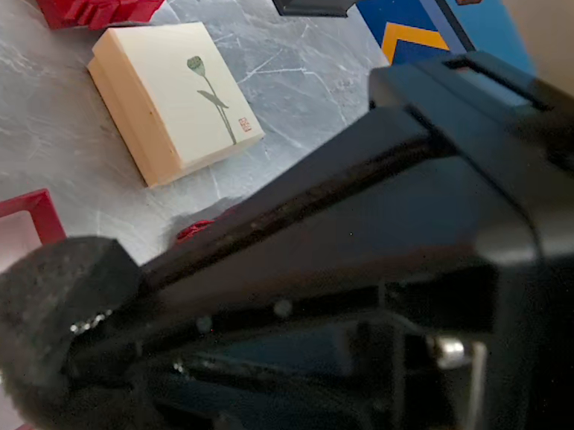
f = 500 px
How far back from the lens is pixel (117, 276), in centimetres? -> 8.9 cm.
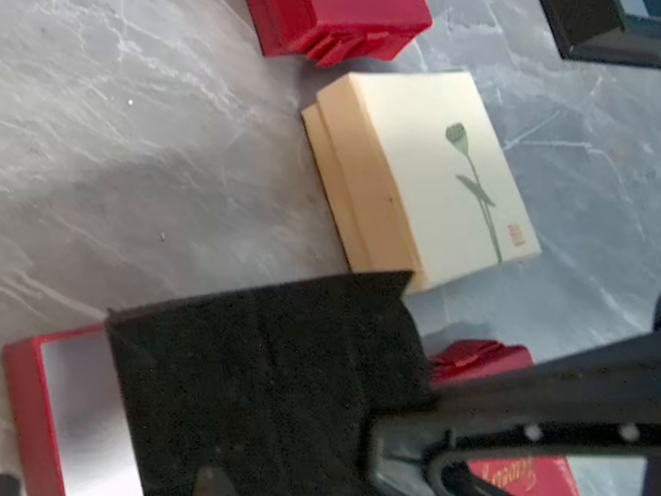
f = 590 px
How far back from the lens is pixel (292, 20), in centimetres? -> 26.6 cm.
